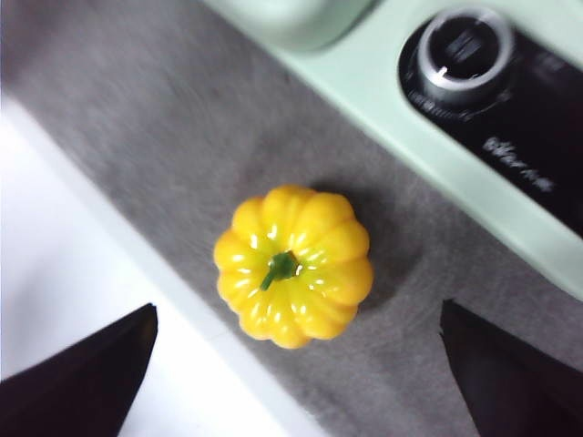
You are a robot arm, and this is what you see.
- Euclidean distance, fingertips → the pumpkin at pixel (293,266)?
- 0.071 m.
